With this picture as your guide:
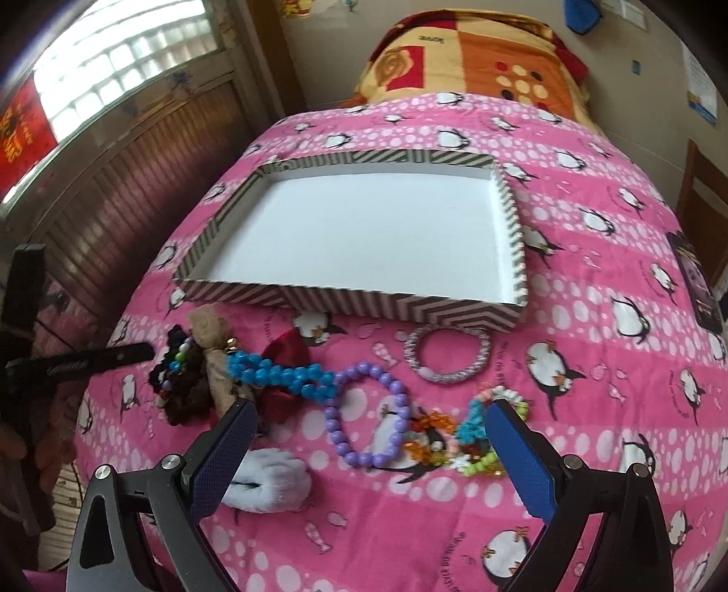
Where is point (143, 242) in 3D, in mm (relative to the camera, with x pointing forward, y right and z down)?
(413, -446, -161)

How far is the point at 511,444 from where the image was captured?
8.3 centimetres

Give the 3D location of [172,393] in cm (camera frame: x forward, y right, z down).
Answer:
(18.9, -16.3, 5.9)

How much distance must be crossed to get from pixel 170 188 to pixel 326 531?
64.9cm

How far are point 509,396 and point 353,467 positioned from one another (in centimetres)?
11.3

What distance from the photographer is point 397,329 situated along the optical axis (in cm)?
21.3

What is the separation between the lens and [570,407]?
0.511 feet

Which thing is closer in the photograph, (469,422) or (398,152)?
(469,422)

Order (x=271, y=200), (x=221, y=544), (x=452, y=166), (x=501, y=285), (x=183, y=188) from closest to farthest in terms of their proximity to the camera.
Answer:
(x=221, y=544) < (x=501, y=285) < (x=452, y=166) < (x=271, y=200) < (x=183, y=188)

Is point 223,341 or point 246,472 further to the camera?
point 223,341

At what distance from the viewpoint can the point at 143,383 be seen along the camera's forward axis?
0.226 meters

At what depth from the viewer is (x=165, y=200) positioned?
0.438m

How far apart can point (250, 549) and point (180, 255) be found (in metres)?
0.362

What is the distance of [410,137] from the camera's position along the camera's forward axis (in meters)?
0.369

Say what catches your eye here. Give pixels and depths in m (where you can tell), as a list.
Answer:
- blue bead bracelet (277, 378)
- dark brown scrunchie (191, 401): 0.189 m
- white plush paw (272, 477): 0.133 m
- dark red bow (291, 350): 0.193 m
- blanket (591, 283): 0.203 m
- purple bead bracelet (364, 410)

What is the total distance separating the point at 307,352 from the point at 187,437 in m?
0.135

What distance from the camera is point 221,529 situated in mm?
146

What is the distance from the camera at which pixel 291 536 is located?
5.60 inches
